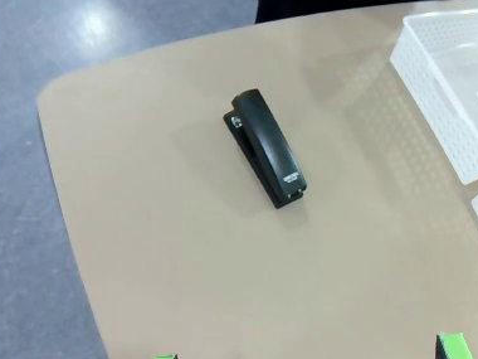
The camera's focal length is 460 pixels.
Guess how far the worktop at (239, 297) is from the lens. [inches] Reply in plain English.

The camera is separated from the worktop at (239, 297) by 17.1in.

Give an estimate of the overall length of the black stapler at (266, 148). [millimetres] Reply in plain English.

The object referred to as the black stapler at (266, 148) is roughly 119mm long.

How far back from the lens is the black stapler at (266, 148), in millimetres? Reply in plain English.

The camera is separated from the black stapler at (266, 148) by 434mm.

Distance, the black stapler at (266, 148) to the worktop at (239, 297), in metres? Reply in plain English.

From the black stapler at (266, 148) to the worktop at (239, 297) it is 0.146m.

